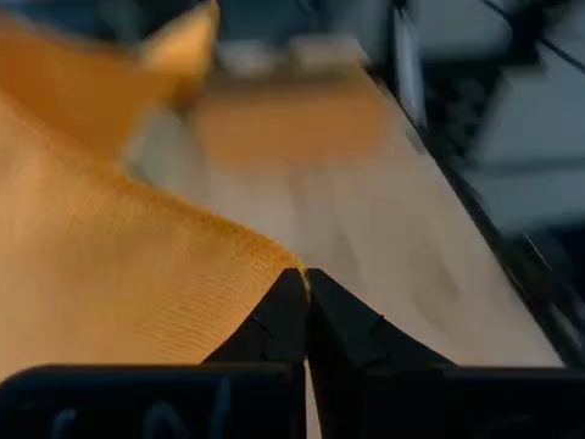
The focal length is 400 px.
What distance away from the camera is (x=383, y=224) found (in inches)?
18.54

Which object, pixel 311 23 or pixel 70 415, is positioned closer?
pixel 70 415

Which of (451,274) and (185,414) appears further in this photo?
(451,274)

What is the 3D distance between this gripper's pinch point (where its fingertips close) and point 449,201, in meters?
0.434

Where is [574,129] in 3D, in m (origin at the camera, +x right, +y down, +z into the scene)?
(1.240, -0.395, 1.790)

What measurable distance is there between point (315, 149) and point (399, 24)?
247 mm

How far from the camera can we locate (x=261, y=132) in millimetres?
612

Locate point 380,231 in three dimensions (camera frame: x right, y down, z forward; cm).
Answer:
(10.2, 1.3, 46.4)

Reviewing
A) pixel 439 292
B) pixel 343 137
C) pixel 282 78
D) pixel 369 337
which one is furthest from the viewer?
pixel 282 78

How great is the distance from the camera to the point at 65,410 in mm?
34

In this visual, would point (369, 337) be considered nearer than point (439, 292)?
Yes

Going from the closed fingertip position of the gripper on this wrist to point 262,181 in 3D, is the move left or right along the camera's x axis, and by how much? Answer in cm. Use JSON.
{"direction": "left", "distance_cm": 4.5}

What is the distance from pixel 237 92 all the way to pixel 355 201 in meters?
0.342

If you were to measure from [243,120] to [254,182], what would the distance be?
0.522 feet

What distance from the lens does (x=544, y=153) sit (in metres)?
1.670

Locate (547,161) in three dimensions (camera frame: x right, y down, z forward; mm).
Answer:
(1032, -235, 1642)

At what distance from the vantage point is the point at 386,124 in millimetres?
625

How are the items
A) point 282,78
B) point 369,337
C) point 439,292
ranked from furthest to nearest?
point 282,78 > point 439,292 > point 369,337

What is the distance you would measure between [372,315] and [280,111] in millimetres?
612

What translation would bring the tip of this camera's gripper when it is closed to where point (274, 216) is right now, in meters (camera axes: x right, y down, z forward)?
(-0.027, -0.024, 0.372)

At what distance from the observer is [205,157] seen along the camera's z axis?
56.8cm

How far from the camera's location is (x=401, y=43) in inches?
24.81

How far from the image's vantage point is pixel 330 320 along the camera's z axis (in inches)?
2.94

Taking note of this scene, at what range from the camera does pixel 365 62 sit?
76.4cm

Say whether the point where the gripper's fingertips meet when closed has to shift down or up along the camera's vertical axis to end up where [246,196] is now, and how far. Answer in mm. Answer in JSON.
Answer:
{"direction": "up", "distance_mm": 49}

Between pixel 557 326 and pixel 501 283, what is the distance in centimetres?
6.0

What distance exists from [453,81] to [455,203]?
0.349 meters
